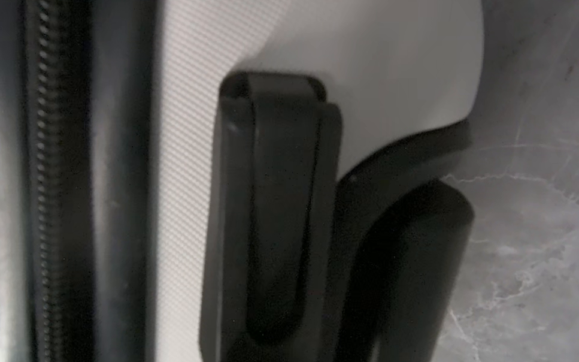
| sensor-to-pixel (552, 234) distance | 225 millimetres. |
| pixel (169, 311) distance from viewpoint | 92 millimetres. |
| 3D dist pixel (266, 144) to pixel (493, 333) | 246 millimetres. |
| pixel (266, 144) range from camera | 71 millimetres. |
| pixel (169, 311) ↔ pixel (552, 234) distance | 210 millimetres. |
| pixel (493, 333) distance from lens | 262 millimetres. |
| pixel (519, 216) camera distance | 237 millimetres. |
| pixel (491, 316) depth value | 260 millimetres. |
